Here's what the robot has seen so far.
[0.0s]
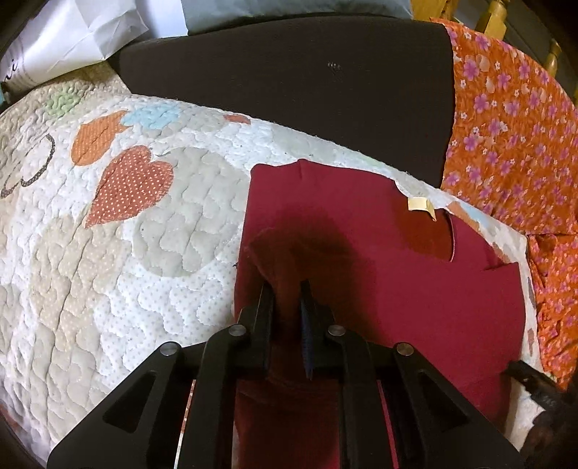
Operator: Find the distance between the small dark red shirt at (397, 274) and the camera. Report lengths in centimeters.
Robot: 16.8 cm
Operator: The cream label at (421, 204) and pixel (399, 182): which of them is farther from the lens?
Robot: Pixel (399, 182)
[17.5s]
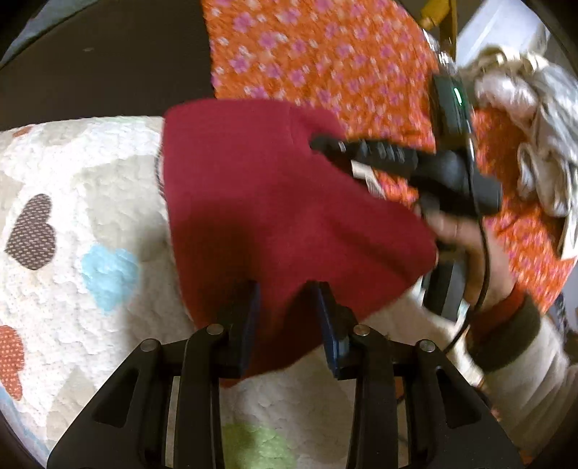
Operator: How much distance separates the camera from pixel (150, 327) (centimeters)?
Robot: 13.0 cm
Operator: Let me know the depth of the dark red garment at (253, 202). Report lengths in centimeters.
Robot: 16.6 cm
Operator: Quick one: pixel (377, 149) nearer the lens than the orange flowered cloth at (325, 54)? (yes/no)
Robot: Yes
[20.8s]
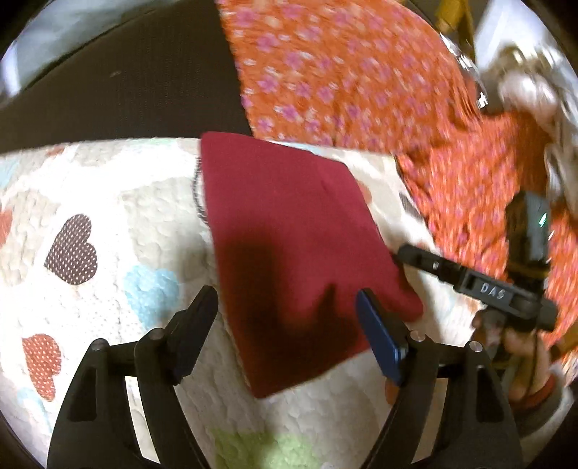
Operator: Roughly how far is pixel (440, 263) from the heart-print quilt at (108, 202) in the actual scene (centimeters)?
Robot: 32.8 cm
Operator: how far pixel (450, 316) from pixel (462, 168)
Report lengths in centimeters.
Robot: 43.0 cm
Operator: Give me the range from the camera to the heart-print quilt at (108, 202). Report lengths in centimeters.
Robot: 18.4 cm
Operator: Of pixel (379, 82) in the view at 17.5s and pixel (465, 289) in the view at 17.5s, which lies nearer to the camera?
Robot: Pixel (465, 289) in the view at 17.5s
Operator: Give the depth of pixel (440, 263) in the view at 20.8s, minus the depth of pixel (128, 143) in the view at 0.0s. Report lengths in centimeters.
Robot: -3.3 cm
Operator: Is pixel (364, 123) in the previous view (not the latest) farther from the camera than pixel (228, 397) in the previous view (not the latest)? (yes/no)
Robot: Yes
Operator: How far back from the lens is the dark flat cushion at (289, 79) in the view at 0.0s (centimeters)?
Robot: 25.5 cm
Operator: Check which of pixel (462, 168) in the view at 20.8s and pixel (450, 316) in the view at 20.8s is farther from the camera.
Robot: Pixel (462, 168) in the view at 20.8s
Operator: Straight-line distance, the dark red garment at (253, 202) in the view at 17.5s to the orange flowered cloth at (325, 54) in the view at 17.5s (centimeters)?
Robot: 34.3 cm
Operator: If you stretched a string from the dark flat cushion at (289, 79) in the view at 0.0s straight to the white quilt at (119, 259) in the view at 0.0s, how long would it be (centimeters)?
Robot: 29.7 cm
